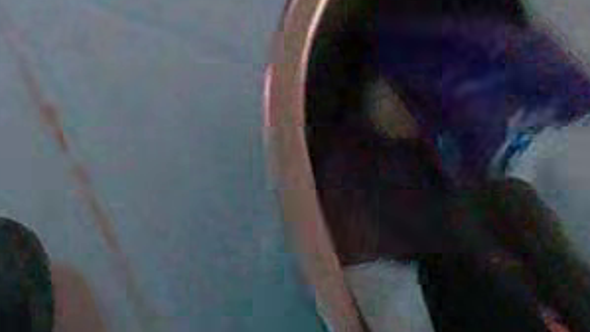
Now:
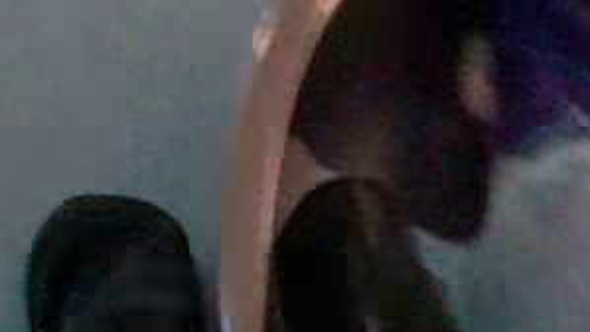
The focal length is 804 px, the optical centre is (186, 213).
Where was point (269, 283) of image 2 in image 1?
moved
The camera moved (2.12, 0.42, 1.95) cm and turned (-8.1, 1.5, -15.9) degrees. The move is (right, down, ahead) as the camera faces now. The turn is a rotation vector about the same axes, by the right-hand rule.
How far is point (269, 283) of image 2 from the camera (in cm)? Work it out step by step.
In image 1: it moved, so can't triangulate
Depth ≈ 8.1 cm
